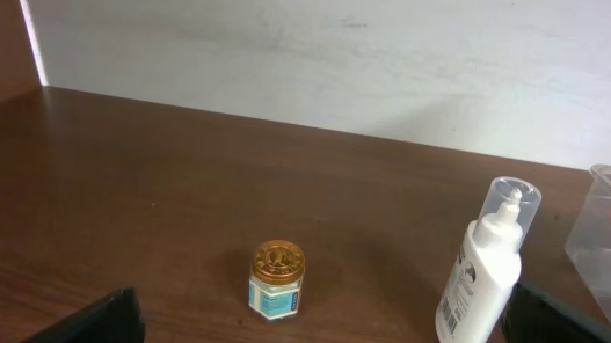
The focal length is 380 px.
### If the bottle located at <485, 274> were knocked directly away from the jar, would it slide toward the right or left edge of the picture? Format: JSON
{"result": "right"}

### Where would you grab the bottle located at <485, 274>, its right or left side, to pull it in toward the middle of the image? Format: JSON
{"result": "left"}

